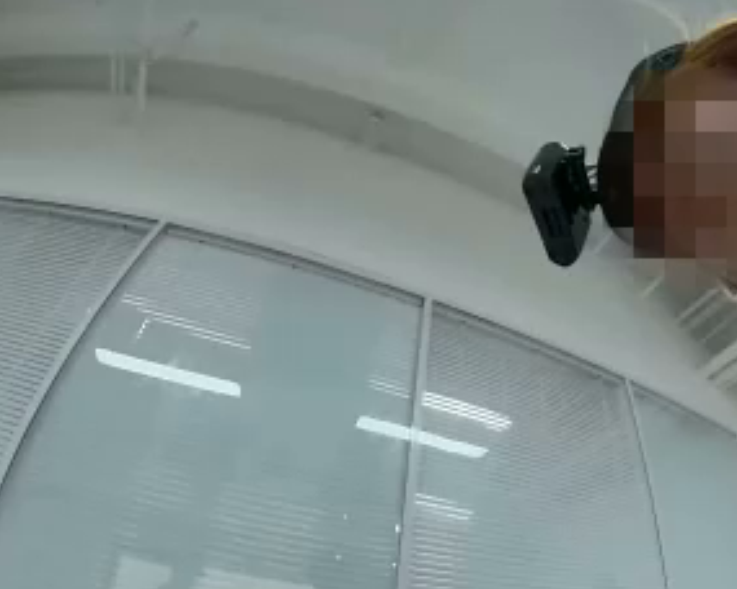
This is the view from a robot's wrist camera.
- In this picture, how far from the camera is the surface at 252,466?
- It's 0.973 m away.
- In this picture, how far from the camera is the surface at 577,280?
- It's 2.217 m away.
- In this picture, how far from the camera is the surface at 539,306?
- It's 1.889 m away.
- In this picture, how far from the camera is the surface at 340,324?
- It's 1.429 m away.
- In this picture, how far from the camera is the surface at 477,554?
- It's 0.901 m away.
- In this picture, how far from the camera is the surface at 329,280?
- It's 1.585 m away.
